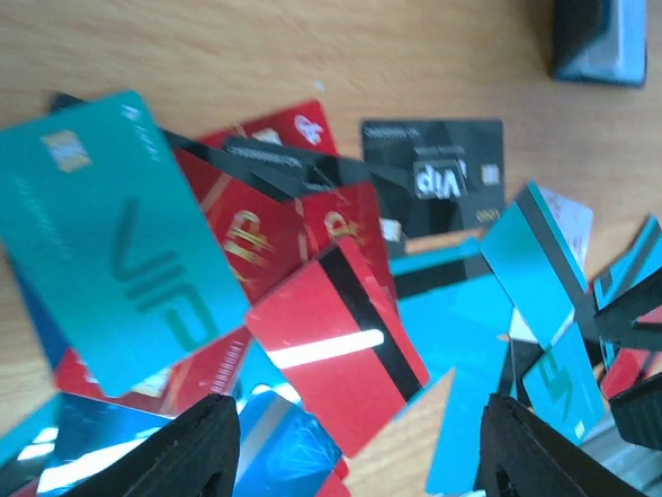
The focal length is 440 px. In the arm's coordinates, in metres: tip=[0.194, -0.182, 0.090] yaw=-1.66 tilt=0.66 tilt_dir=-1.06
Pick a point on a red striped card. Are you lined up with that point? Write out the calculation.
Red striped card: pixel (332, 345)
Where the gripper would land, going straight down: (244, 335)
Offset right in the picture ≈ 0.036 m
Offset up in the picture ≈ -0.009 m
Picture right, in the arm's axes = (cos(yaw), sin(yaw)) = (cos(-1.66), sin(-1.66)) = (-0.089, -0.996)
Picture up, in the arm's axes = (-sin(yaw), cos(yaw)) = (0.996, -0.089)
Move = offset right * picture right + offset up * picture up = 0.036 * (-0.089, -0.996) + (-0.009) * (0.996, -0.089) = (-0.012, -0.035) m
New position = tip + move = (0.194, -0.182) + (-0.012, -0.035) = (0.182, -0.217) m
Distance to move = sqrt((-0.012)^2 + (-0.035)^2) = 0.037 m
Lined up (within 0.02 m)? 0.037 >= 0.02, so no
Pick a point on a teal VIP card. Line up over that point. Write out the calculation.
Teal VIP card: pixel (118, 243)
Where the gripper would land, going straight down: (244, 335)
Offset right in the picture ≈ -0.040 m
Offset up in the picture ≈ 0.035 m
Picture right, in the arm's axes = (cos(yaw), sin(yaw)) = (cos(-1.66), sin(-1.66)) = (-0.089, -0.996)
Picture up, in the arm's axes = (-sin(yaw), cos(yaw)) = (0.996, -0.089)
Move = offset right * picture right + offset up * picture up = -0.040 * (-0.089, -0.996) + 0.035 * (0.996, -0.089) = (0.038, 0.037) m
New position = tip + move = (0.194, -0.182) + (0.038, 0.037) = (0.232, -0.145) m
Distance to move = sqrt(0.038^2 + 0.037^2) = 0.053 m
Lined up before moving (within 0.02 m)? 0.053 >= 0.02, so no
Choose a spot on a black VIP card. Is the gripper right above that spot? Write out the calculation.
Black VIP card: pixel (434, 176)
Where the gripper would land, going straight down: (244, 335)
Offset right in the picture ≈ 0.090 m
Offset up in the picture ≈ 0.063 m
Picture right, in the arm's axes = (cos(yaw), sin(yaw)) = (cos(-1.66), sin(-1.66)) = (-0.089, -0.996)
Picture up, in the arm's axes = (-sin(yaw), cos(yaw)) = (0.996, -0.089)
Move = offset right * picture right + offset up * picture up = 0.090 * (-0.089, -0.996) + 0.063 * (0.996, -0.089) = (0.055, -0.095) m
New position = tip + move = (0.194, -0.182) + (0.055, -0.095) = (0.249, -0.277) m
Distance to move = sqrt(0.055^2 + (-0.095)^2) = 0.110 m
Lined up (within 0.02 m)? 0.110 >= 0.02, so no
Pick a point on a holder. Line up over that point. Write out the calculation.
Holder: pixel (600, 38)
Where the gripper would land, going straight down: (244, 335)
Offset right in the picture ≈ 0.174 m
Offset up in the picture ≈ 0.134 m
Picture right, in the arm's axes = (cos(yaw), sin(yaw)) = (cos(-1.66), sin(-1.66)) = (-0.089, -0.996)
Picture up, in the arm's axes = (-sin(yaw), cos(yaw)) = (0.996, -0.089)
Move = offset right * picture right + offset up * picture up = 0.174 * (-0.089, -0.996) + 0.134 * (0.996, -0.089) = (0.118, -0.185) m
New position = tip + move = (0.194, -0.182) + (0.118, -0.185) = (0.312, -0.367) m
Distance to move = sqrt(0.118^2 + (-0.185)^2) = 0.219 m
Lined up before moving (within 0.02 m)? 0.219 >= 0.02, so no
